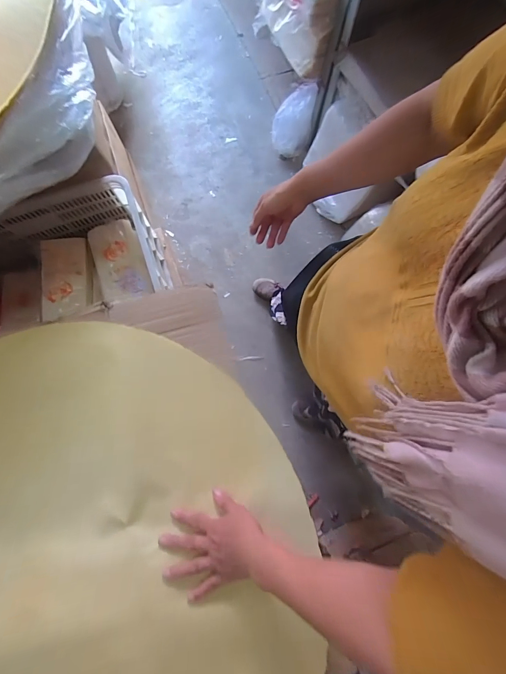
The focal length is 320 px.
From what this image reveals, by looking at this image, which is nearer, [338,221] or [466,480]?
[466,480]

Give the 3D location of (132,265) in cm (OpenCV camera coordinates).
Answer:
(-39.6, -24.5, 99.8)

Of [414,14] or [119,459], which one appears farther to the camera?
[414,14]

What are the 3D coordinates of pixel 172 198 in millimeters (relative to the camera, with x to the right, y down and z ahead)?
(-391, -677, 1420)

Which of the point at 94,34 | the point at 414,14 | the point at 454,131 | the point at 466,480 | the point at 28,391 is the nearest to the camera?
the point at 466,480

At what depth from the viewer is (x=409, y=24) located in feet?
2.861

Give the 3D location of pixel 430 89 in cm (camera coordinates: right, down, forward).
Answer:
(20.0, -28.1, 32.6)

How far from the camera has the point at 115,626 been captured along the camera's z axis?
1.570 feet

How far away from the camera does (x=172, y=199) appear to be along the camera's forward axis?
142.1cm

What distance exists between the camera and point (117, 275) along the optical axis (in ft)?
3.235

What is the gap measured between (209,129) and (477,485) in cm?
177.6

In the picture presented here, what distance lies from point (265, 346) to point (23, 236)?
95.3 cm

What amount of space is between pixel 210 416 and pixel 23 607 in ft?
1.192

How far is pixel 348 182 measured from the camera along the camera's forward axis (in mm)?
439

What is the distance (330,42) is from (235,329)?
3.556 feet

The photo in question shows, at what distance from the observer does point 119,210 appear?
0.989 meters

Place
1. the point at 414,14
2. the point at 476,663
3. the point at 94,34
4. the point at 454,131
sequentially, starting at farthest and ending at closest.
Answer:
the point at 94,34, the point at 414,14, the point at 454,131, the point at 476,663

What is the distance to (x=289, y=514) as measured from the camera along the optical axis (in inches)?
20.68

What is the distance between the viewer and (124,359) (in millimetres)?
609

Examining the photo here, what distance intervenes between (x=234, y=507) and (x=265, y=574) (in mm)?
119

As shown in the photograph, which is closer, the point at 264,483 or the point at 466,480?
the point at 466,480

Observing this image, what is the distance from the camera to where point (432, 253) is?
245 mm

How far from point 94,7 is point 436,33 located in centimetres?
126.1
